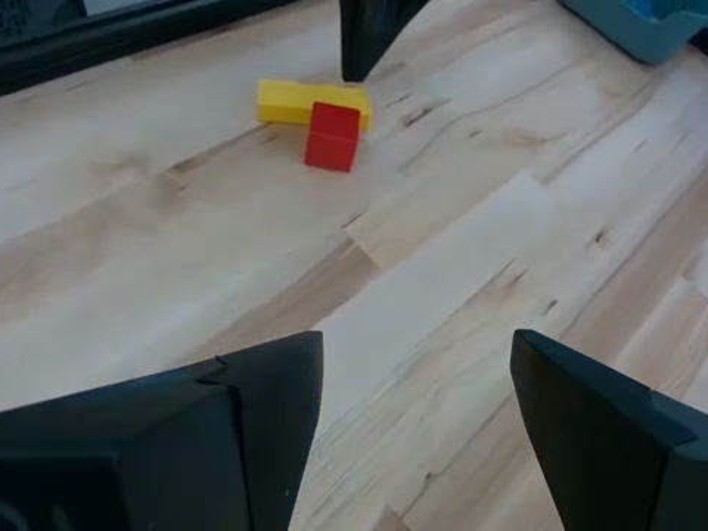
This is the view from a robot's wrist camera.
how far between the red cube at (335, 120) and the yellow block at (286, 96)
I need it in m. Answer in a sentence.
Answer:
The actual distance between the red cube at (335, 120) and the yellow block at (286, 96) is close to 0.042 metres.
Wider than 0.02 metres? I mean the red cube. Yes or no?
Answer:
Yes
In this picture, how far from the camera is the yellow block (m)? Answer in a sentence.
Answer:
Relative to the camera, the yellow block sits at a depth of 0.312 metres.
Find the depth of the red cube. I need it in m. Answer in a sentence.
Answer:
Relative to the camera, the red cube sits at a depth of 0.297 metres.
